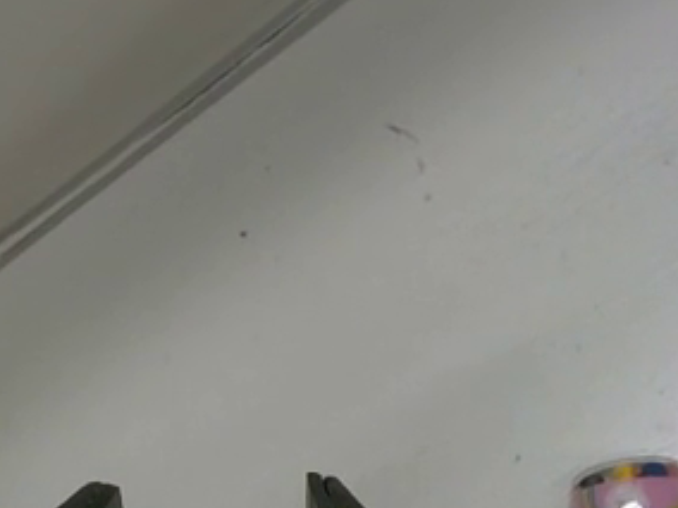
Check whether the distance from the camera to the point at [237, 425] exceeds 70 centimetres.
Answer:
no
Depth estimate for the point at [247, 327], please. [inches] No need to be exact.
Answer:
21 inches
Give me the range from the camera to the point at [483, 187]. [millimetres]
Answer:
491 millimetres
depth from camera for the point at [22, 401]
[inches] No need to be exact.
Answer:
23 inches
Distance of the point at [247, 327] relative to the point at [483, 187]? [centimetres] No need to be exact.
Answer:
15 centimetres
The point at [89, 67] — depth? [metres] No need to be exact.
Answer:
0.63 metres
